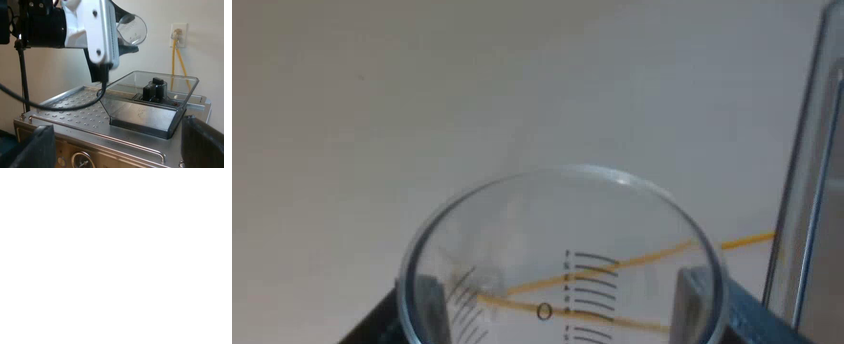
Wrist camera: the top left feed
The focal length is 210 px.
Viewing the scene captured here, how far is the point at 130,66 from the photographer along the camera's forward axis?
1.288 meters

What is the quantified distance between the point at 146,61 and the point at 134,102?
951 millimetres

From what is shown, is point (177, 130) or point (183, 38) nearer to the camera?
point (177, 130)

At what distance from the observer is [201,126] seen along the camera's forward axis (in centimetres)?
9.3

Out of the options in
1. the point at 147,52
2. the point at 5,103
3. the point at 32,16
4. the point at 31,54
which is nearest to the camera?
the point at 32,16

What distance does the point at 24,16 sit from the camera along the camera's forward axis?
0.280 m

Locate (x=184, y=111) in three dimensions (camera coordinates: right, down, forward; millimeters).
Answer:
(128, 43, 396)

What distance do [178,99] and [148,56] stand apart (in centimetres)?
84.0

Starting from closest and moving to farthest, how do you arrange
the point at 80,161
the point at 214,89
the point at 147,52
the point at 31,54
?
the point at 80,161, the point at 214,89, the point at 147,52, the point at 31,54

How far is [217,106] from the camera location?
112.5 centimetres

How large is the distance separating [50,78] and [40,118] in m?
1.298

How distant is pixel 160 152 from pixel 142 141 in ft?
0.128

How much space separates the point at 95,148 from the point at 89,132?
0.107 ft

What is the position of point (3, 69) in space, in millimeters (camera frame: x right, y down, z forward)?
(-975, -162, 1887)

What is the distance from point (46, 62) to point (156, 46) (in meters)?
0.831

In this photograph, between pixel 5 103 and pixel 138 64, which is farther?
pixel 5 103

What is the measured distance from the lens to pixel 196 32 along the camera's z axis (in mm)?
1080

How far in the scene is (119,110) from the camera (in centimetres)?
32.9

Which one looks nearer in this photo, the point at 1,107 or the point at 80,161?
the point at 80,161

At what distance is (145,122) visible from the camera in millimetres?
314

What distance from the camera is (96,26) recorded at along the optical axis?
0.253 metres

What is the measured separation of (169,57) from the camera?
1.170 m

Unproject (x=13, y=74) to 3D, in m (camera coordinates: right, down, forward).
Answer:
(-0.863, -0.116, 1.837)
